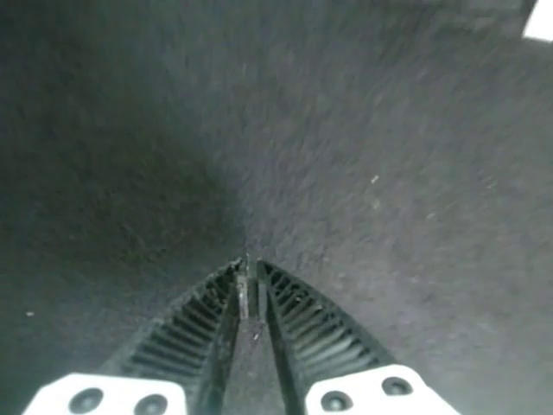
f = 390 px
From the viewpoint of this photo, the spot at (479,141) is one hundred fifty-seven millimetres away.
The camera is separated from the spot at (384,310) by one hundred fifty-six millimetres.
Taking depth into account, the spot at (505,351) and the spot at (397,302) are fifty-two millimetres apart.
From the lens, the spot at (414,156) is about one hundred fifty-five millimetres away.
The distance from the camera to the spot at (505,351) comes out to one hundred sixty-one millimetres.
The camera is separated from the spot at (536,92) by one hundred fifty-eight millimetres.
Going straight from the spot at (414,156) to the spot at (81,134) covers one hundred twenty-seven millimetres.
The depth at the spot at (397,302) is one hundred fifty-six millimetres.
